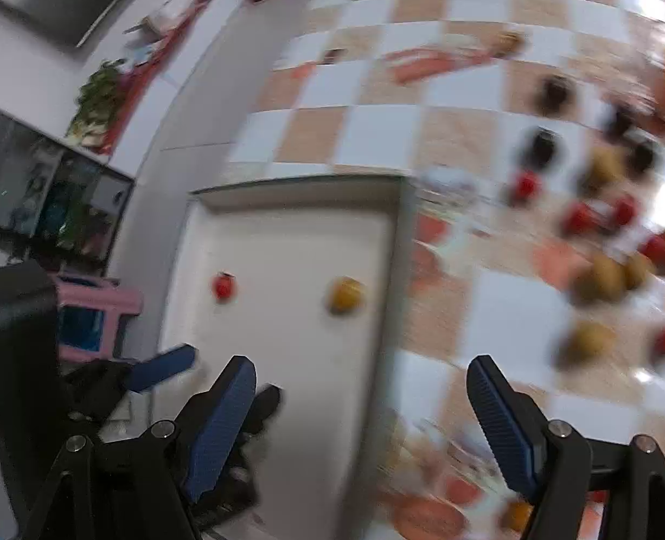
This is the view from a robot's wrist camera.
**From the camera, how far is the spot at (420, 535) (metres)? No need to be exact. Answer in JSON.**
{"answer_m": 0.17}

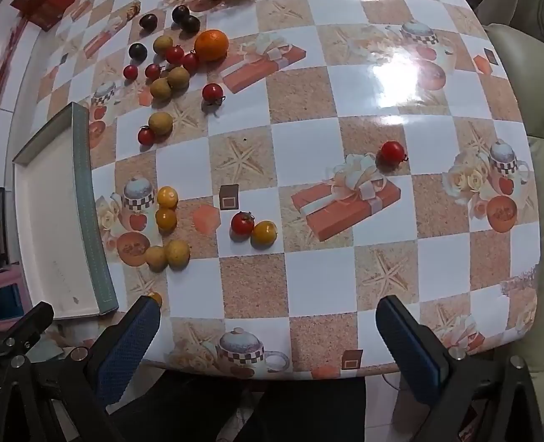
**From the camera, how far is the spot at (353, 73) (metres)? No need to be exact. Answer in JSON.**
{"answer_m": 0.23}

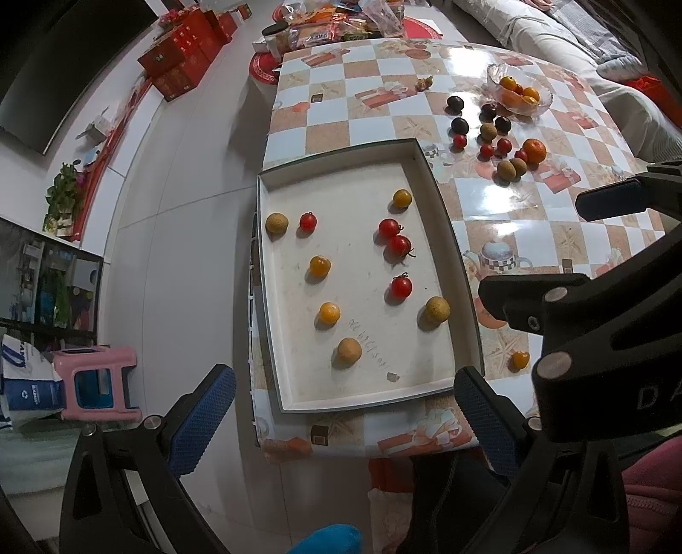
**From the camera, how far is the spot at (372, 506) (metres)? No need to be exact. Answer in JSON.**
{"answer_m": 0.44}

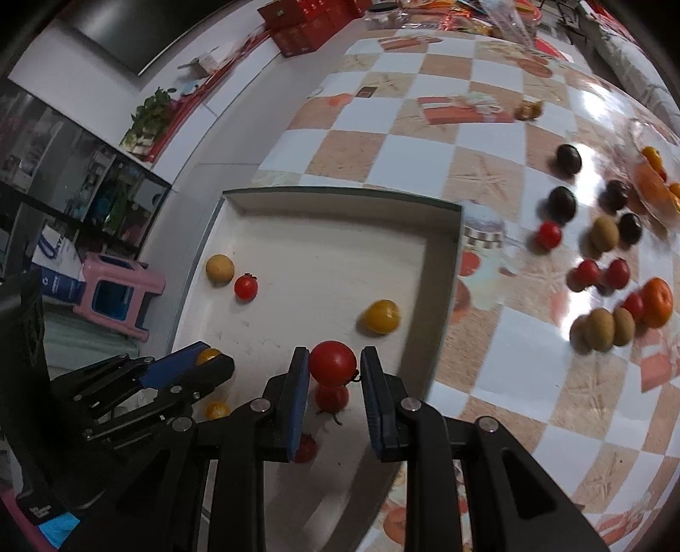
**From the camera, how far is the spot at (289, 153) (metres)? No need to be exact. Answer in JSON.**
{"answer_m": 0.25}

